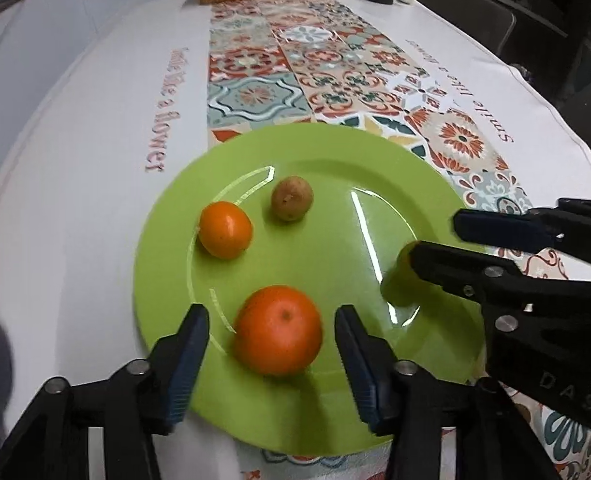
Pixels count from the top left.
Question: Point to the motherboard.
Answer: I can't spot any motherboard.

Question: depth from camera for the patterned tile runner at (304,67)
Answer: 0.316 m

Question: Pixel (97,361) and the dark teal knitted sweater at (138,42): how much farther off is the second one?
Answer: I don't see any dark teal knitted sweater in this image.

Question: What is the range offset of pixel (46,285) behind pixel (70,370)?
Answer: 0.028 m

